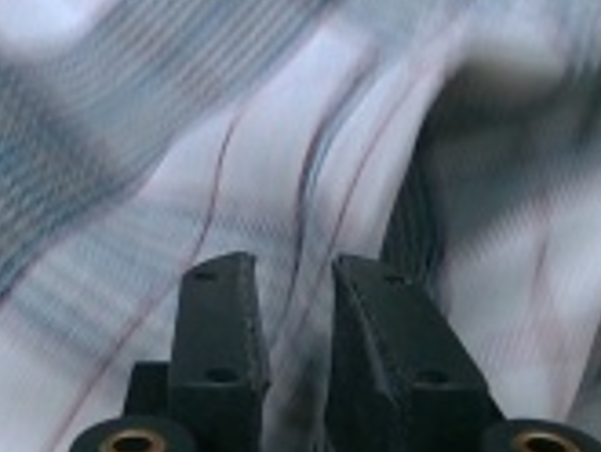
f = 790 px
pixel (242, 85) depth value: 19.4 cm
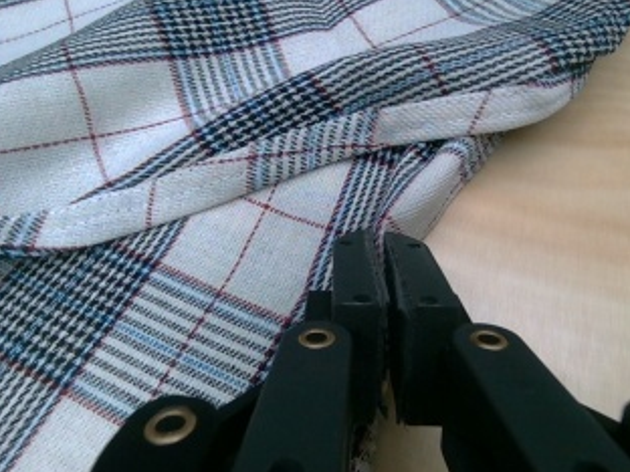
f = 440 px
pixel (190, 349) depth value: 9.0 cm
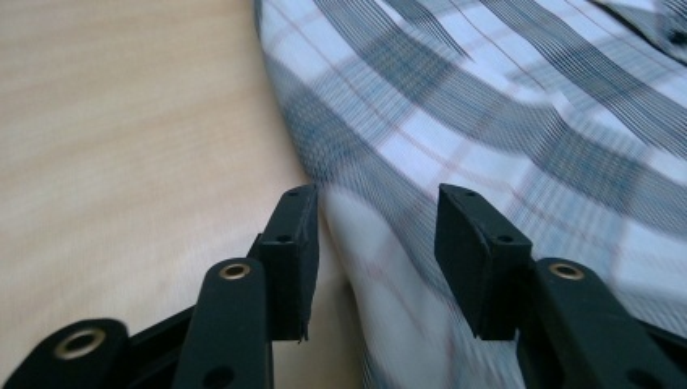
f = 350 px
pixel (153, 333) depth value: 6.2 cm
